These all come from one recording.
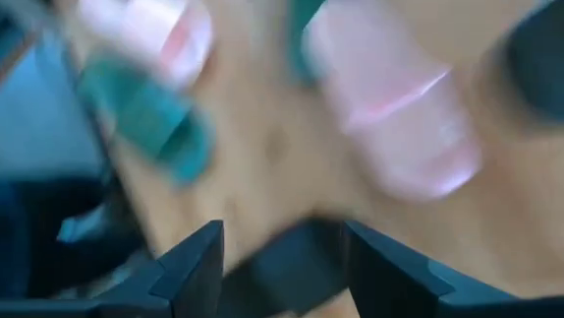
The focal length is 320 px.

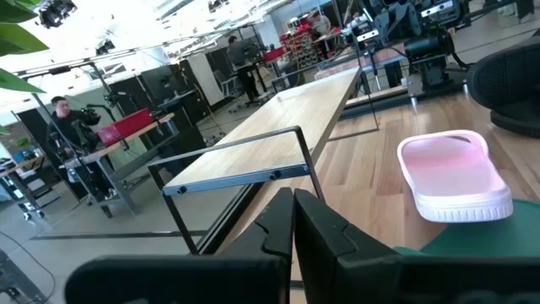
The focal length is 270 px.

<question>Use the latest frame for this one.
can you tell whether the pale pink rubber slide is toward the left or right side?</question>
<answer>Right.</answer>
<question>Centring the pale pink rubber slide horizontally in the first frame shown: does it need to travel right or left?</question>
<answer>Left.</answer>
